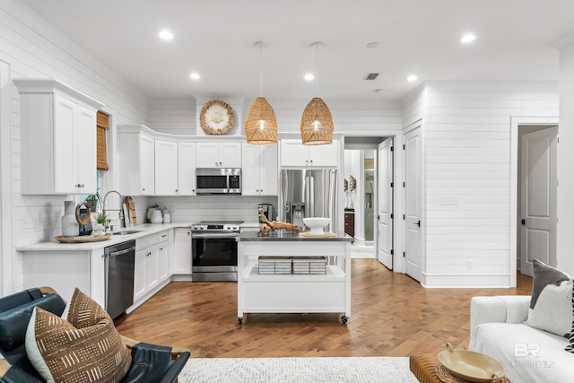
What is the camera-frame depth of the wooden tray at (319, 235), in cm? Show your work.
Opposite edges: (299, 235), (335, 235)
True size across the view ≈ 38.2 cm
Apparent size = 335 - 299 = 36 px
Focal length ≈ 340 px
Depth = focal length · true size / apparent size = 340 · 38.2 / 36 = 360.8 cm
